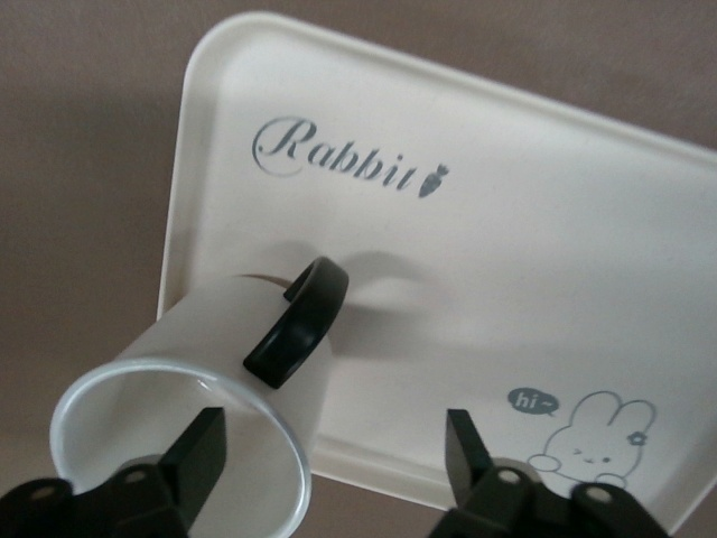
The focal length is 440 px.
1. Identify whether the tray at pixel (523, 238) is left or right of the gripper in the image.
The tray at pixel (523, 238)? right.
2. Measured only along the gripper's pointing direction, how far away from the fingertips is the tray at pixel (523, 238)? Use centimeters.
Roughly 4.1 cm.
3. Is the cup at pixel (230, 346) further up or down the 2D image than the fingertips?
In the 2D image, the cup at pixel (230, 346) appears further up.
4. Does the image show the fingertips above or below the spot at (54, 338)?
In the image, the fingertips are below the spot at (54, 338).
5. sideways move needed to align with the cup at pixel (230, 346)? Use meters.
Just about 0.036 m to the left.
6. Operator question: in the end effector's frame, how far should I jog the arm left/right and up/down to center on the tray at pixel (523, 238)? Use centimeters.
Go 8.4 cm to the right and 7.5 cm up.
